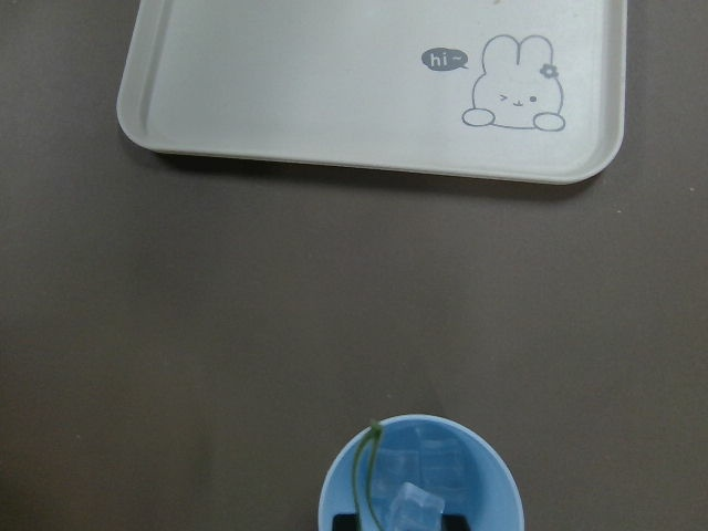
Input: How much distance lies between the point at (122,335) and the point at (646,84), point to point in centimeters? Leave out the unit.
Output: 34.9
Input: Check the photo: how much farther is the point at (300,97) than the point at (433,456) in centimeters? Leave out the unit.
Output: 6.5
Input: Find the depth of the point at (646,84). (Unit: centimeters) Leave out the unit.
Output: 30.4
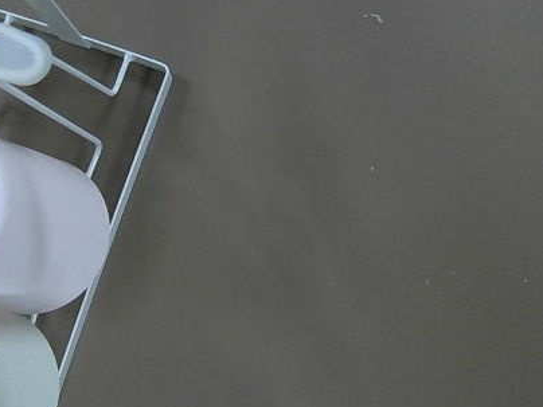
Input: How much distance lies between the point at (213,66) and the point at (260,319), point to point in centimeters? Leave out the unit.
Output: 15.3
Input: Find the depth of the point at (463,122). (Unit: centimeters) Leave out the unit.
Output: 37.9
